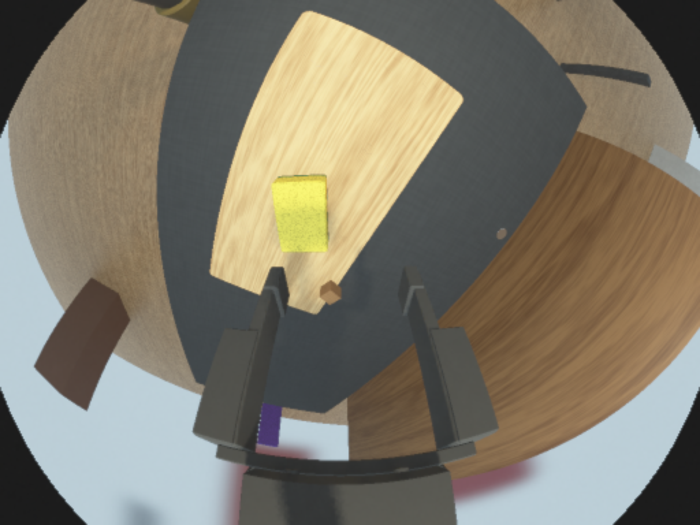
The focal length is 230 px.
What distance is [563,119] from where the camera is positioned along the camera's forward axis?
226mm

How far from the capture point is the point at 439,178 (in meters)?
0.32

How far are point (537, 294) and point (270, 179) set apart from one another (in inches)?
22.80

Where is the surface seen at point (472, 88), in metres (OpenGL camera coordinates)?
(0.172, 0.245, -0.227)

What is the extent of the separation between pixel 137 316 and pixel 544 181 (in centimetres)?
317.1

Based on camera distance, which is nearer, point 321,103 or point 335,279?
point 321,103

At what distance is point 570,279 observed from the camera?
32.0 cm

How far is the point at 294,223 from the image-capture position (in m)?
0.32

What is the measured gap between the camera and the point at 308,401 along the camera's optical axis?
2.839ft

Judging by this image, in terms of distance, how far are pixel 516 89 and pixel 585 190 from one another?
30.3 cm

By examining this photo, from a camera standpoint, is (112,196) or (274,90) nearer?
(274,90)

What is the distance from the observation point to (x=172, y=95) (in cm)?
20.7

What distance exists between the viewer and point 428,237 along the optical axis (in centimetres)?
38.1

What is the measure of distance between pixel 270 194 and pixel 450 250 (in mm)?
326

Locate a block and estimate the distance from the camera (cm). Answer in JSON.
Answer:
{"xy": [330, 291], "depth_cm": 41.3}

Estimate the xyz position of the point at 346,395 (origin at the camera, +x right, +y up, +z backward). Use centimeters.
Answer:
(-1.4, -53.4, -81.9)

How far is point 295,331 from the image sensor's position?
53.4cm

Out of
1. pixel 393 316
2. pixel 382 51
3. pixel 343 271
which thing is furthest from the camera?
pixel 393 316

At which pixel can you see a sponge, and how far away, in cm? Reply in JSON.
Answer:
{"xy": [301, 212], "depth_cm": 31.0}
